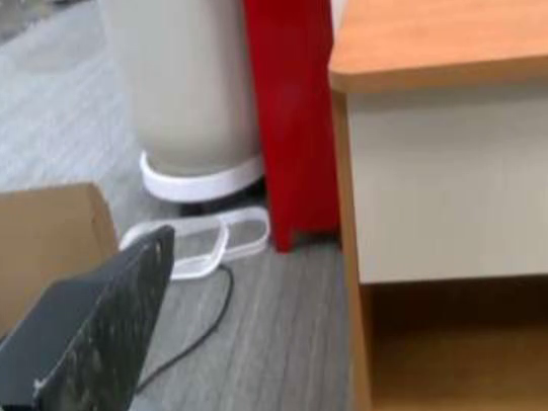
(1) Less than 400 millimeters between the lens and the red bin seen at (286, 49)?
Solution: No.
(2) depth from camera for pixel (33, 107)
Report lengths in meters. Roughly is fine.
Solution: Roughly 2.08 meters from the viewpoint.
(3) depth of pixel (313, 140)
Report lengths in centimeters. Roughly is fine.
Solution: 97 centimeters, roughly.
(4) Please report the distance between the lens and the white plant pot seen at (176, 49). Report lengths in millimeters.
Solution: It's about 1033 millimeters away.
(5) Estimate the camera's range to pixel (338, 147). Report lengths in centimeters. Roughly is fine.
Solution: It's about 42 centimeters away.
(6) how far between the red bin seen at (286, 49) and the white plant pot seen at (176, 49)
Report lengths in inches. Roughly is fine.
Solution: Roughly 10 inches.
